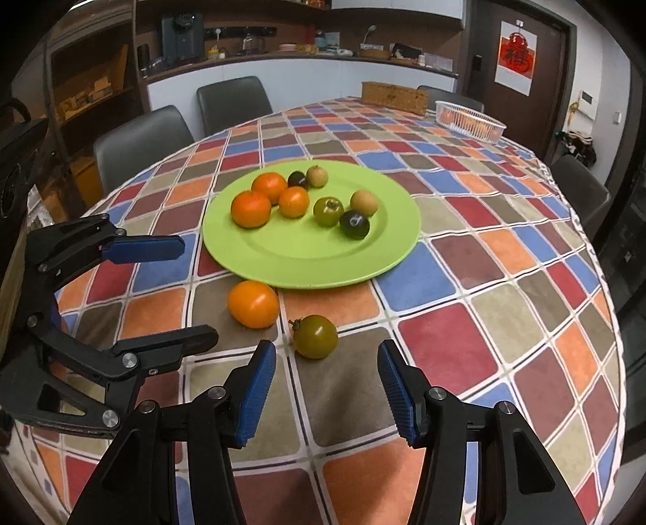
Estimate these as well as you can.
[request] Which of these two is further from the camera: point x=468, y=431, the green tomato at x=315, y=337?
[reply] green tomato at x=315, y=337
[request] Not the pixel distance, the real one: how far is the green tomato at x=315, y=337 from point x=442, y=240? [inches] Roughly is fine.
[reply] 7
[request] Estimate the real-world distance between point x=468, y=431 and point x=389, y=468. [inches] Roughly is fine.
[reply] 3
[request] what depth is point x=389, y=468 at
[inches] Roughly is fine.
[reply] 4
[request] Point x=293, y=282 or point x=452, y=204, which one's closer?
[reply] point x=293, y=282
